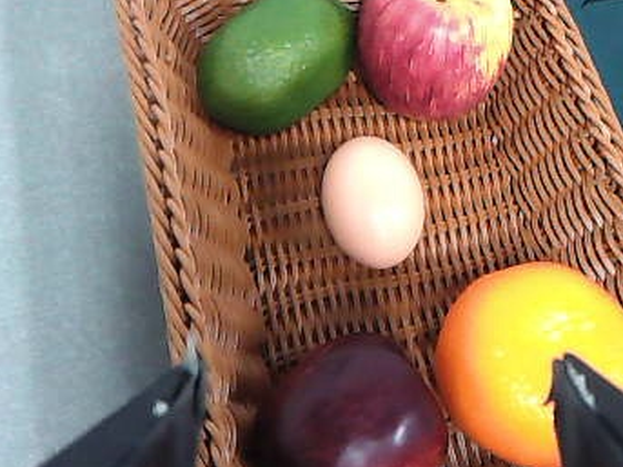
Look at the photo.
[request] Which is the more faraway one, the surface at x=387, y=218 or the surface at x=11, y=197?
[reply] surface at x=11, y=197
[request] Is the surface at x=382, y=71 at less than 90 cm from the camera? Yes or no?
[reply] Yes
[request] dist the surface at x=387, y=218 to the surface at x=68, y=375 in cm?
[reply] 14.7
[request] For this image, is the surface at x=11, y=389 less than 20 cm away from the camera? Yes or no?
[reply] No
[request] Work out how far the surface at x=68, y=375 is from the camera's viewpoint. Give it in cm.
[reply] 35.8
